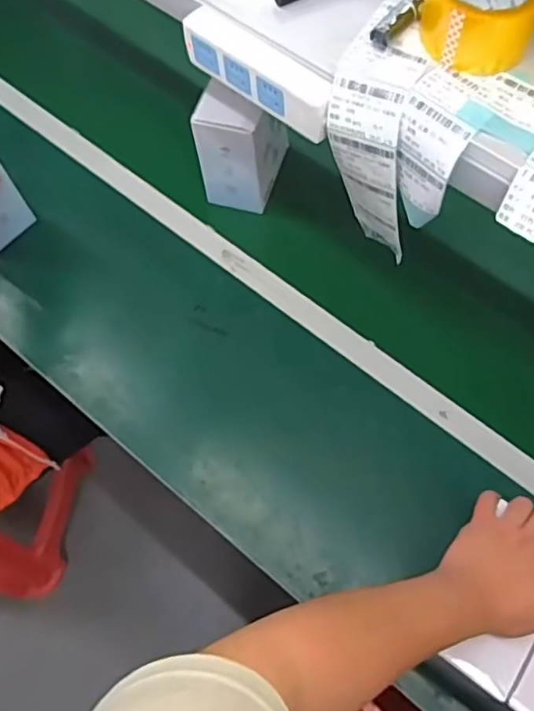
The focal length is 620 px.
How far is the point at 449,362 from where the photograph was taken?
964 millimetres

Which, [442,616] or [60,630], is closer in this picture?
[442,616]

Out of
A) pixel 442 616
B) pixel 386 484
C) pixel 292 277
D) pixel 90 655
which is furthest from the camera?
pixel 90 655

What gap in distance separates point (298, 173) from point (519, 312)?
17.31 inches

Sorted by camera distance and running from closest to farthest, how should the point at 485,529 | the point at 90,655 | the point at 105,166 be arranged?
the point at 485,529 → the point at 105,166 → the point at 90,655

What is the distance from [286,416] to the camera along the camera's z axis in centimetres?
87.7

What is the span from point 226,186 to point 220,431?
1.308 feet

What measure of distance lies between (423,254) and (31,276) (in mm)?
626

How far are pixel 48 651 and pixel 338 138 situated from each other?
4.686 ft

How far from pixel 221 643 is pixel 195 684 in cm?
8.2

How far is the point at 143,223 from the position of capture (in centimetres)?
104.4

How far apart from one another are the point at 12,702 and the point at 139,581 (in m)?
0.35

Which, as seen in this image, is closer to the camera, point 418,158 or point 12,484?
point 418,158

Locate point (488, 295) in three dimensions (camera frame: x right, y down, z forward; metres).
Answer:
(0.350, -0.095, 0.938)

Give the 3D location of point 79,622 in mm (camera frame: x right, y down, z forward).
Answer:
(-433, 627, 1562)

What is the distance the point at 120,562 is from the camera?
159.1 centimetres

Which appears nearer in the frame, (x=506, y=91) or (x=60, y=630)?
(x=506, y=91)

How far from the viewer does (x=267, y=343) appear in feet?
3.03

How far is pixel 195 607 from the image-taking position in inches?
61.19

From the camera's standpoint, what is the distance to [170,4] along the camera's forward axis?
63.6 cm

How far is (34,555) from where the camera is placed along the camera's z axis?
57.81 inches

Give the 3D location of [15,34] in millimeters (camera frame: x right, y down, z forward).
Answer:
(-624, -812, 1608)

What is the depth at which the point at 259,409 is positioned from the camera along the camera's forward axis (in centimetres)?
88.5
